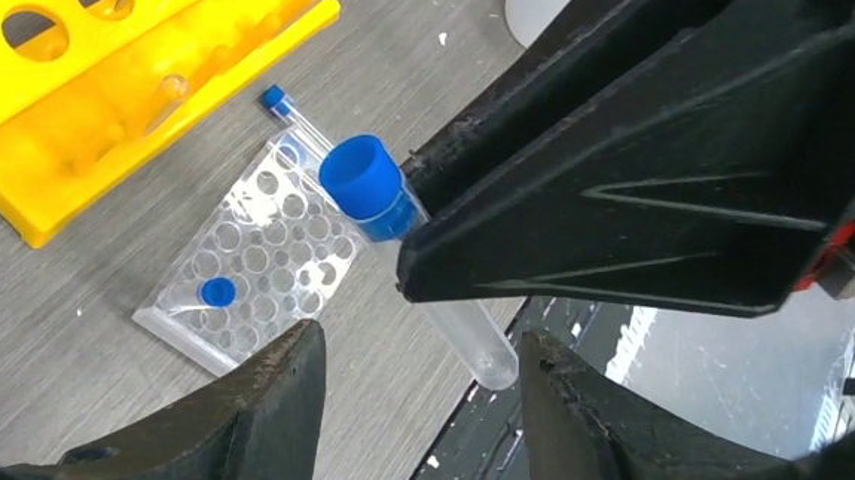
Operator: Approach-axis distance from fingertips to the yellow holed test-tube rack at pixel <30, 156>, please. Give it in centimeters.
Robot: 14.5
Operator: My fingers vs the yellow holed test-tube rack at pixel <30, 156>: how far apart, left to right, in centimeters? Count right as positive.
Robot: -18.3
